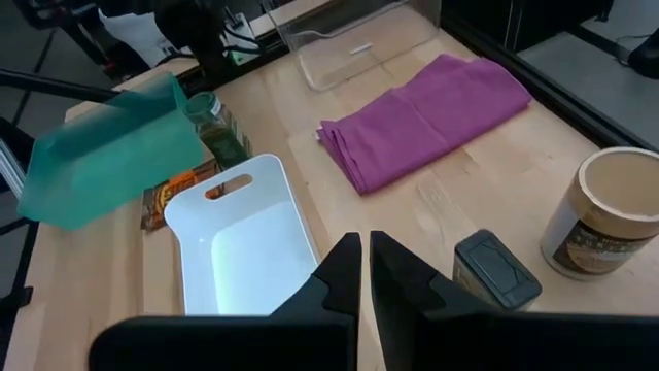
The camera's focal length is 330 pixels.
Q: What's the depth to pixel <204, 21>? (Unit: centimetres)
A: 53 cm from the camera.
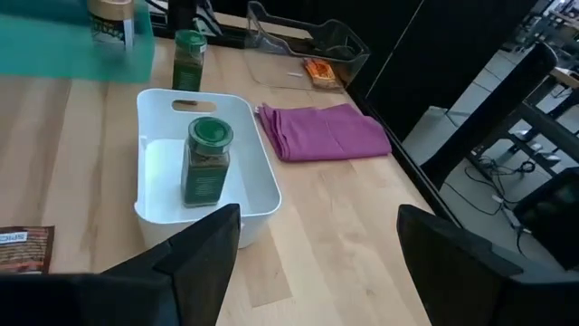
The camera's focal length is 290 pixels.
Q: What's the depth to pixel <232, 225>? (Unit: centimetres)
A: 9 cm from the camera.
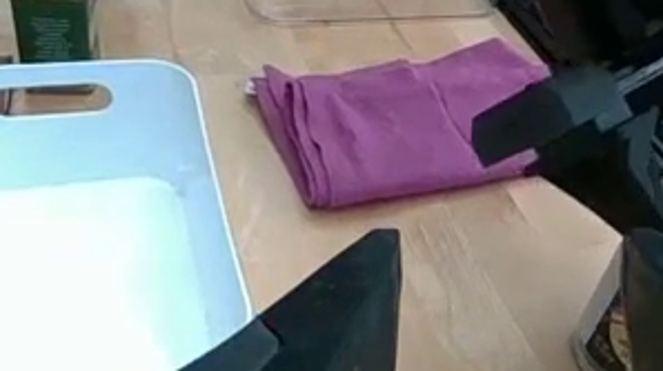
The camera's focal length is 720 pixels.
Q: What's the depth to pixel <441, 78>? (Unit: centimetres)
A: 54 cm from the camera.
